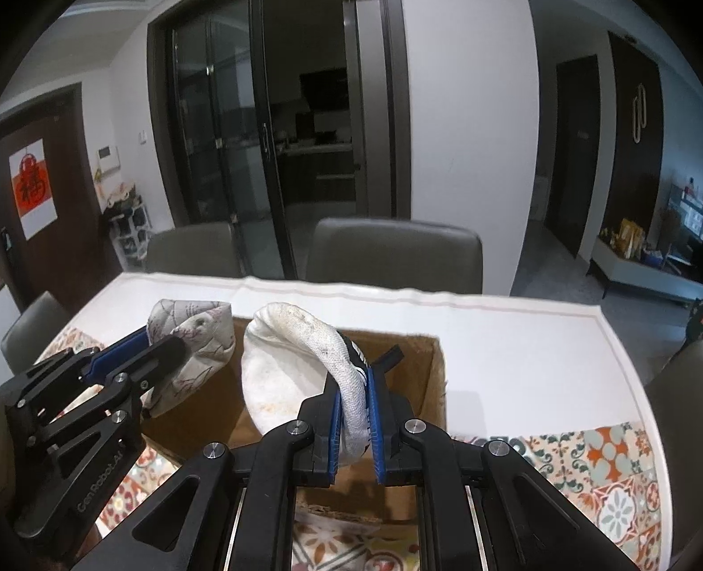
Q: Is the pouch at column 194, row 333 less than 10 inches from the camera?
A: Yep.
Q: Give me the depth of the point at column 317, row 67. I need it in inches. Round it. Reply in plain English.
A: 99 inches, roughly.
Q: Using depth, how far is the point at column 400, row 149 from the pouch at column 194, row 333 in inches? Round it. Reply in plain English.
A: It comes to 47 inches.
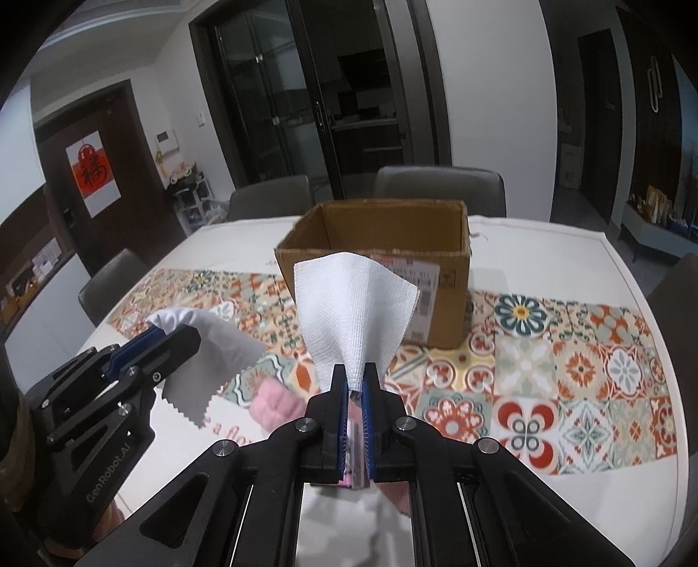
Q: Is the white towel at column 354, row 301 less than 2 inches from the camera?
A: Nope.
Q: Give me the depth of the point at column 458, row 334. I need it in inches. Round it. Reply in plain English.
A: 12 inches, roughly.
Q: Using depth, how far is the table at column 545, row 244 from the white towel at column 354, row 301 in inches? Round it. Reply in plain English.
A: It comes to 22 inches.
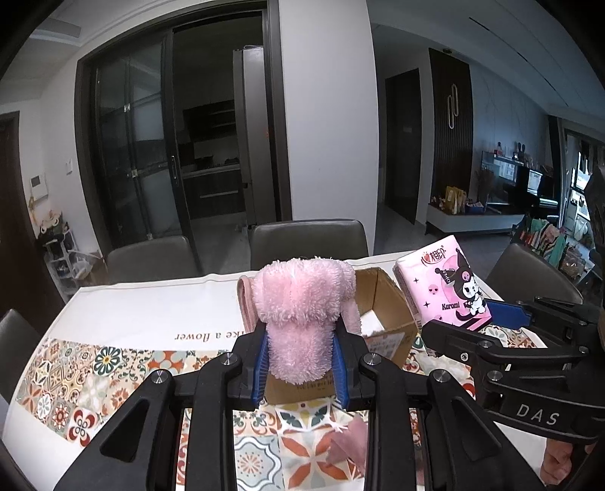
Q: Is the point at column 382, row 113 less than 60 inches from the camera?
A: Nope.
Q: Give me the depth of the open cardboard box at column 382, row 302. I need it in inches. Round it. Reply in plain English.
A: 15 inches, roughly.
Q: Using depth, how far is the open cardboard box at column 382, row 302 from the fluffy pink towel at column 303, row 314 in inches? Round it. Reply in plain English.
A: It comes to 13 inches.
